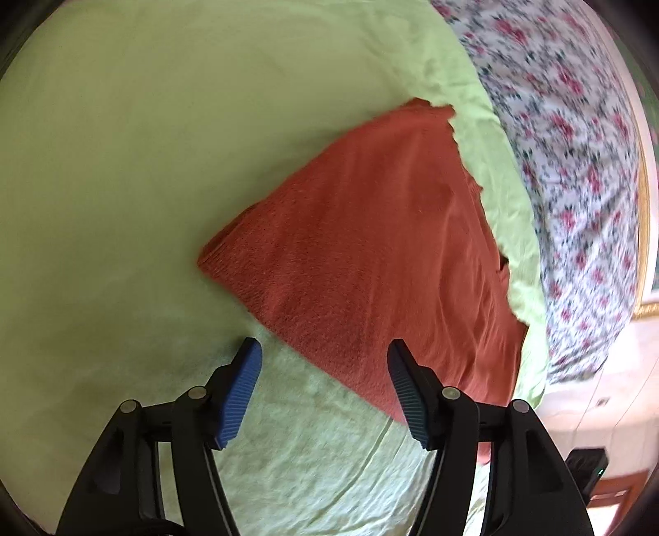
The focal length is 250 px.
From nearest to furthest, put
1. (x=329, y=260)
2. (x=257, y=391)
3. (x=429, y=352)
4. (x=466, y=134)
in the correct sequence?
(x=257, y=391) → (x=329, y=260) → (x=429, y=352) → (x=466, y=134)

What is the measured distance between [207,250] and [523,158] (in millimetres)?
476

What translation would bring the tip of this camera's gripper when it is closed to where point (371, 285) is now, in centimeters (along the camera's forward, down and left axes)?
(1.4, -3.0, -2.7)

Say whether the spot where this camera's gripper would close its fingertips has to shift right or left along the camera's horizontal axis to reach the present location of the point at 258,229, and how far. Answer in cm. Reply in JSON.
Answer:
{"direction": "left", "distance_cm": 2.9}

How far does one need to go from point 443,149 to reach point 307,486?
0.984ft

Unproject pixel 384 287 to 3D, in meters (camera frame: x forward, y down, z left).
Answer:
(0.151, 0.007, -0.036)

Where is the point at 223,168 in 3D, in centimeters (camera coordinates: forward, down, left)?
(10.3, -4.9, 4.6)

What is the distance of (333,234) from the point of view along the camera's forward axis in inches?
5.20

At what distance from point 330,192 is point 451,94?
30.4 cm

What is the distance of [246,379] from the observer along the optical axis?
0.088 m

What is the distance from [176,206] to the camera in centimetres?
9.0

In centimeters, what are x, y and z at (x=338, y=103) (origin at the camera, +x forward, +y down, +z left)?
(15.5, -12.5, -1.0)

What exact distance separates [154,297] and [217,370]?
0.122ft

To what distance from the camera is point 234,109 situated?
106mm

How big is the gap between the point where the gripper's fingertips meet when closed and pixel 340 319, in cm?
1.5

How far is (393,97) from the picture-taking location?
0.673 ft

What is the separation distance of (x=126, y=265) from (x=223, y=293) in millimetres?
43

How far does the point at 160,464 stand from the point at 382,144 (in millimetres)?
227

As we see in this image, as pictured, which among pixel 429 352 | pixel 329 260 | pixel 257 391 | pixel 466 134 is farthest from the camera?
pixel 466 134

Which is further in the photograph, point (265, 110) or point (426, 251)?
point (426, 251)

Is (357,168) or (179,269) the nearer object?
(179,269)

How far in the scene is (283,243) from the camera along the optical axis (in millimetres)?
115

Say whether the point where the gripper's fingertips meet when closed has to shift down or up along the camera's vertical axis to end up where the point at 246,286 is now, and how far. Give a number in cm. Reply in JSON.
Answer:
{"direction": "up", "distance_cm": 3.0}

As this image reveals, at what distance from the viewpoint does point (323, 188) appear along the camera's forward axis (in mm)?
130

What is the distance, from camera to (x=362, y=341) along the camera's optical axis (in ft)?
0.458

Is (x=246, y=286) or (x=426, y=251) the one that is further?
(x=426, y=251)

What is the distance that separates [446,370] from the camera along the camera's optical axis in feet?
0.628
